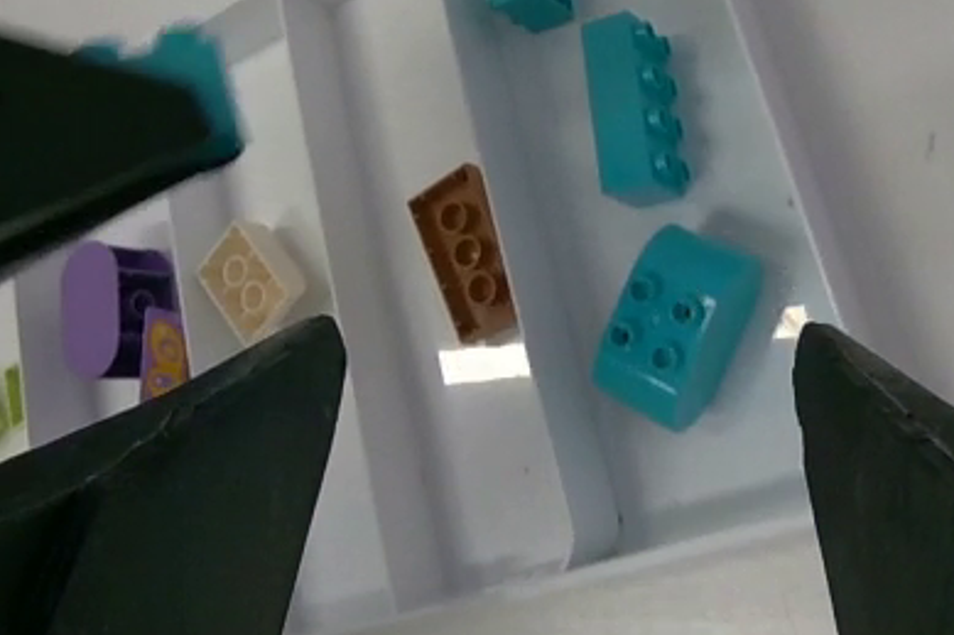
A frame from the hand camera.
Q: From the camera's view, does putting your hand on the right side of the orange-brown lego seen at (462, 251) and pushing move the orange-brown lego seen at (462, 251) toward the tan lego seen at (248, 275)?
A: yes
Q: If the picture stays fixed, which way must the frame move to put the tan lego seen at (248, 275) in the centre, right or left?
A: left
